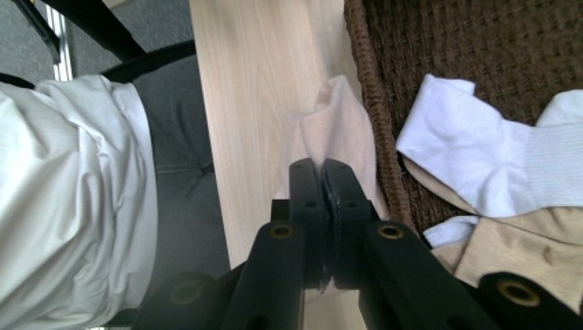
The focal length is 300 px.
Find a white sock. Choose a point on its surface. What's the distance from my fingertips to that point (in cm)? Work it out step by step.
Where the fingertips would meet: at (314, 182), depth ≈ 11.2 cm
White sock: at (506, 162), depth ≈ 25.3 cm
Forward = object depth − fingertip depth = 25.3 − 11.2 = 14.1 cm
Right of the fingertips ≈ 17.5 cm
Down from the fingertips ≈ -0.8 cm
Straight-line distance = √(forward² + right² + down²) = √(14.1² + 17.5² + (-0.8)²) = 22.5 cm
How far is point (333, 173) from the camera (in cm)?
10.0
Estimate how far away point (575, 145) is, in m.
0.235
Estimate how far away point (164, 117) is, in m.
0.435
